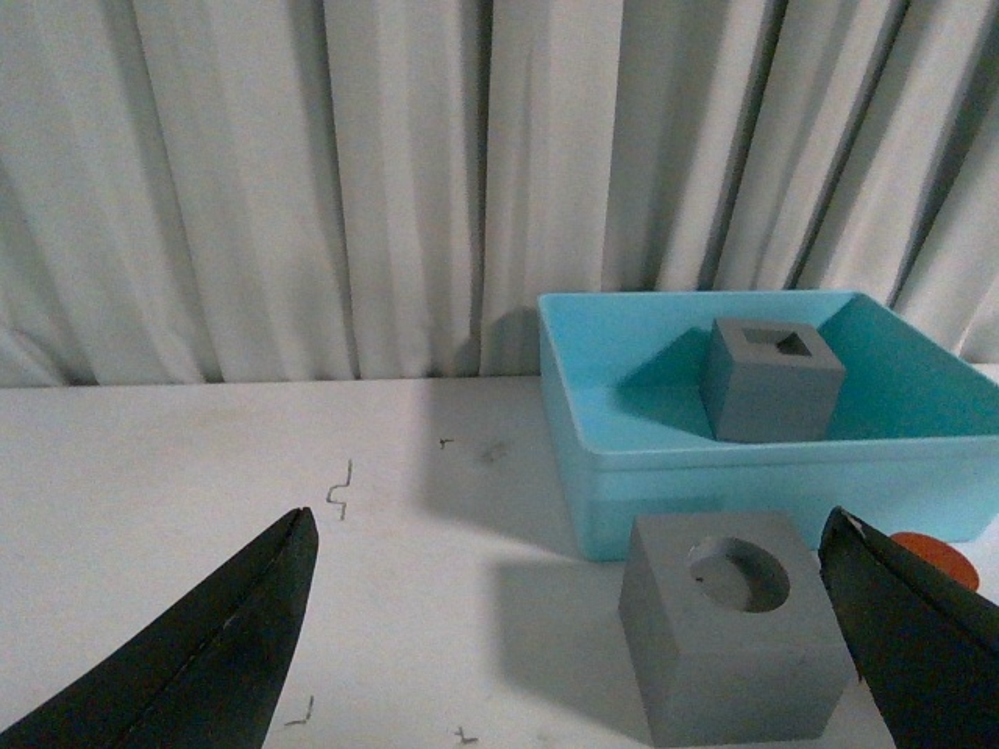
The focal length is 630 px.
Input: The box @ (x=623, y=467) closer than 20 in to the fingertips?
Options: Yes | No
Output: Yes
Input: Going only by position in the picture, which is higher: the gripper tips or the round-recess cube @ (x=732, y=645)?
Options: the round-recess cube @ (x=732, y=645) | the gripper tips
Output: the gripper tips
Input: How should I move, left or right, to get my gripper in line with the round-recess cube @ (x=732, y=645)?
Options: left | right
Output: right
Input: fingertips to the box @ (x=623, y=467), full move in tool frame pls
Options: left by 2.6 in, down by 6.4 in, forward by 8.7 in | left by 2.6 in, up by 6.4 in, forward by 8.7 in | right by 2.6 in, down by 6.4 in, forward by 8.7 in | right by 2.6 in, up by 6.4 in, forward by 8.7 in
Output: right by 2.6 in, down by 6.4 in, forward by 8.7 in
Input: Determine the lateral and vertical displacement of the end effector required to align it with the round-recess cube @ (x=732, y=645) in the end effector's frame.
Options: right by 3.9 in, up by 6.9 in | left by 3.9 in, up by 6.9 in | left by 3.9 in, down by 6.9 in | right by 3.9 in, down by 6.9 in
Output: right by 3.9 in, down by 6.9 in
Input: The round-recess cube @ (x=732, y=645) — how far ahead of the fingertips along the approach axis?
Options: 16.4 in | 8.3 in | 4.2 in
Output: 4.2 in
